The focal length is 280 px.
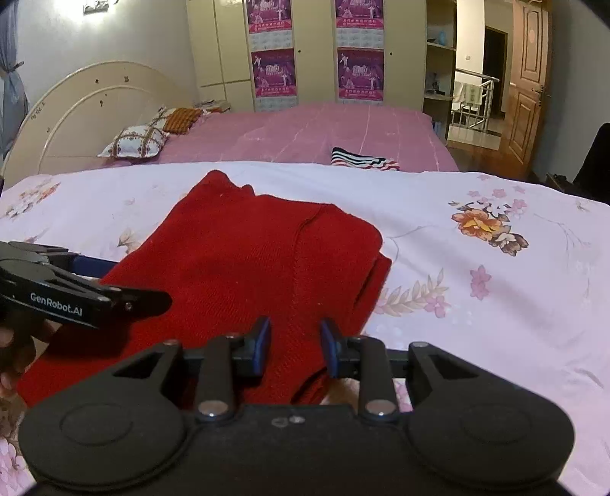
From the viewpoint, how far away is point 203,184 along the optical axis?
25.4 centimetres

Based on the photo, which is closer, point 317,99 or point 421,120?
point 421,120

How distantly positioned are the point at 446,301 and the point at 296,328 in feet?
0.40

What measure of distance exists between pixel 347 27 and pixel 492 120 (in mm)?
3258

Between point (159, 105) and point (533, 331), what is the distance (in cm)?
240.2

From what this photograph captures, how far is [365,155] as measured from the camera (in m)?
0.95

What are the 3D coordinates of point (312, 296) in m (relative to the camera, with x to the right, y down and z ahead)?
(0.006, 0.019, 0.153)

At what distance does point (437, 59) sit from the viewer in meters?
1.85

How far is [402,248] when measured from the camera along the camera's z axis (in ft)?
0.78

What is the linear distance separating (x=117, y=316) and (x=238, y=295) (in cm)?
7.7

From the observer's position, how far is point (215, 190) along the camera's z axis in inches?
9.83

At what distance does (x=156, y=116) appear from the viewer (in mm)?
1711

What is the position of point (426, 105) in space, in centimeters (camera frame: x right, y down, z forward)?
(114.5, -142.8, 212.0)

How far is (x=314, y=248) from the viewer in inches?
6.86

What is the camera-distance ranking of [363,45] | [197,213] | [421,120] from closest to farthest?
[197,213] < [421,120] < [363,45]

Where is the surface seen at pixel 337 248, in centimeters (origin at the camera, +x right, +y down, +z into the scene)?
(2.3, -0.8, 17.7)

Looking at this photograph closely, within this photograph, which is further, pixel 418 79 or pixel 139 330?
pixel 418 79

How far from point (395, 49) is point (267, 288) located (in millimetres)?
2426

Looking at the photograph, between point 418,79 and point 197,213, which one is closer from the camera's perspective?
point 197,213

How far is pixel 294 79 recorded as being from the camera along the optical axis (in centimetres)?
206.0

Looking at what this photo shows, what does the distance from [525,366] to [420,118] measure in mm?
1673

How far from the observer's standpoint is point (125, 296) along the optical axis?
14.8 centimetres

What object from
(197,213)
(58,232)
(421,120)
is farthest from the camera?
(421,120)
